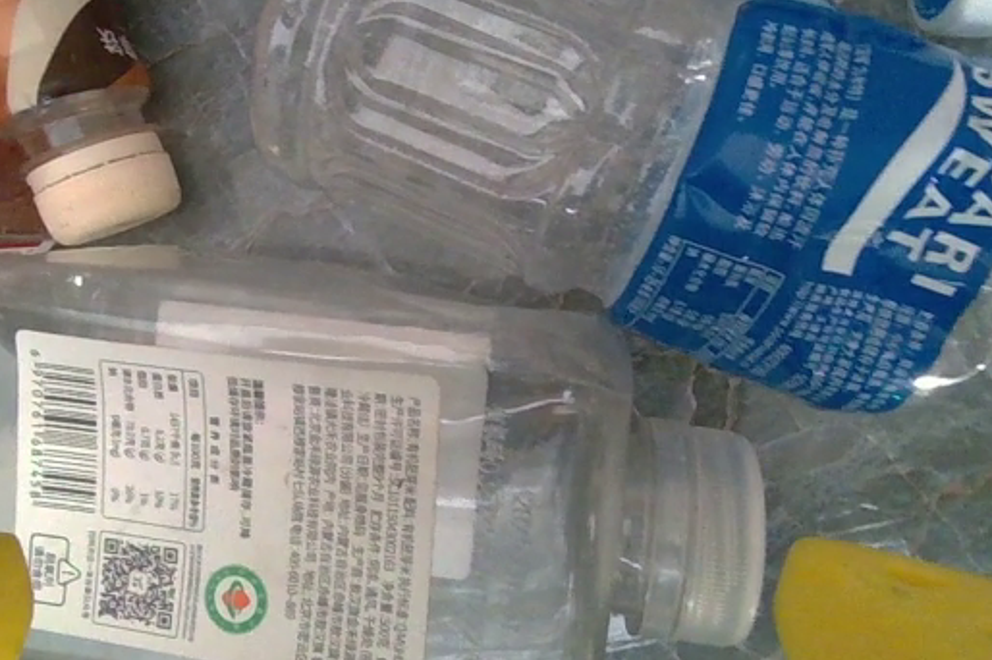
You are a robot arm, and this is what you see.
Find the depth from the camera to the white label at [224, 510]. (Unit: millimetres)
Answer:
Approx. 141 mm.
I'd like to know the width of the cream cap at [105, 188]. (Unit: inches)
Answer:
Approx. 0.8 in.
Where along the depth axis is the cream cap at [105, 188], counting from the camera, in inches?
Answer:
Approx. 6.7 in.
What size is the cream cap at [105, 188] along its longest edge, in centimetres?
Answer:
Approx. 3.1 cm.
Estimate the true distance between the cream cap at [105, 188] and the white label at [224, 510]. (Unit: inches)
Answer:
Approx. 3.1 in.
